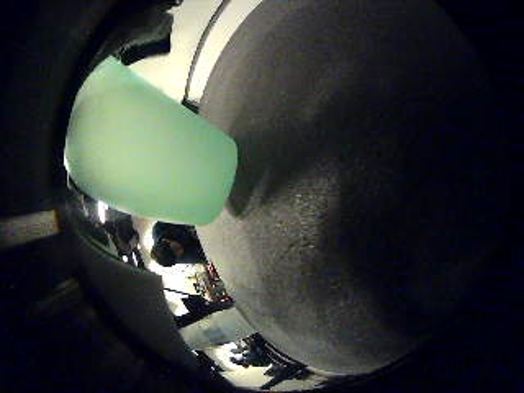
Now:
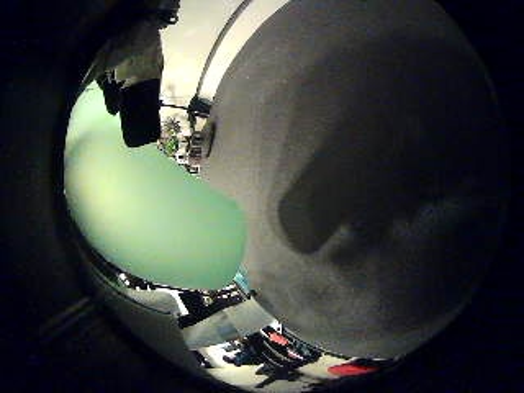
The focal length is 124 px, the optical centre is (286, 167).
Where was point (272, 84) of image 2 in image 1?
[235, 74]
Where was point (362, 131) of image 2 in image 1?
[308, 98]
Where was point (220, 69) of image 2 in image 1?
[205, 69]
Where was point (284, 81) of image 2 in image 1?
[244, 67]
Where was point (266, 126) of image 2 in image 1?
[225, 119]
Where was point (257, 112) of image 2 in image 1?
[222, 105]
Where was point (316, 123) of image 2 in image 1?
[261, 103]
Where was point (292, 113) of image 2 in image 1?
[244, 99]
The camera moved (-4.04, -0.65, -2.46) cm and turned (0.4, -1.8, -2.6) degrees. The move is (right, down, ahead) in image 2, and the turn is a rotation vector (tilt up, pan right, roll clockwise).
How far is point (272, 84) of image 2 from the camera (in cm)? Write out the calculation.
In image 1: (235, 74)
Lens distortion: too large to triangulate
Depth ≈ 17.1 cm
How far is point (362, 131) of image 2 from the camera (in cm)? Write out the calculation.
In image 1: (308, 98)
Lens distortion: too large to triangulate
Depth ≈ 7.8 cm
